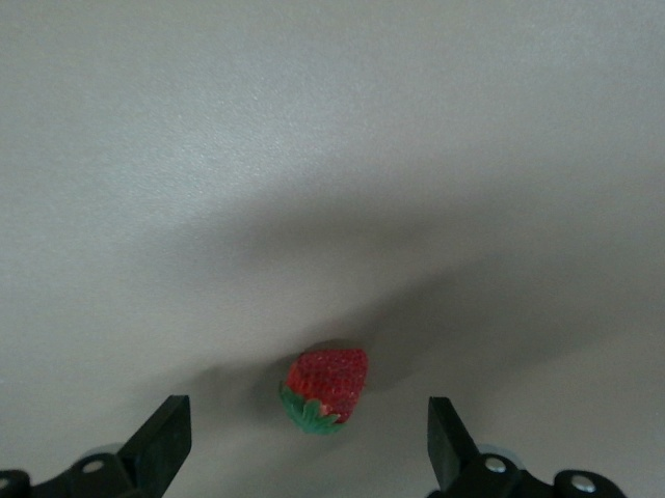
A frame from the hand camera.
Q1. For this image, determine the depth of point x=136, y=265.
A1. 165 millimetres.

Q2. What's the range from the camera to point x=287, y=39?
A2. 156 millimetres.

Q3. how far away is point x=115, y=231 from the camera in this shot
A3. 163 millimetres.

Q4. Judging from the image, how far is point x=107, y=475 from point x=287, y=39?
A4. 154 millimetres.

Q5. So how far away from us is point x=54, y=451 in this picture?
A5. 175 millimetres.

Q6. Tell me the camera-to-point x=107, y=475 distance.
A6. 99 millimetres.

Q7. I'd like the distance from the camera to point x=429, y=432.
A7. 146 millimetres.

